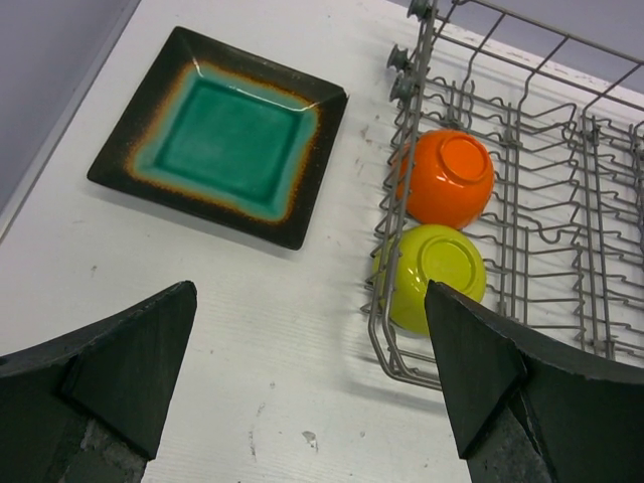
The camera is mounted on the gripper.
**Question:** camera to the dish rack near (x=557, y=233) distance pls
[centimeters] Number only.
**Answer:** 47.2

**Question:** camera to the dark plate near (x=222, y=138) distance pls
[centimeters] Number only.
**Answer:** 41.1

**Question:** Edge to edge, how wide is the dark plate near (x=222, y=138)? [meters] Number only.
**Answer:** 0.209

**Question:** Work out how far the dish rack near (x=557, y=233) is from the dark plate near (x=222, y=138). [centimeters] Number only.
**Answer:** 40.6

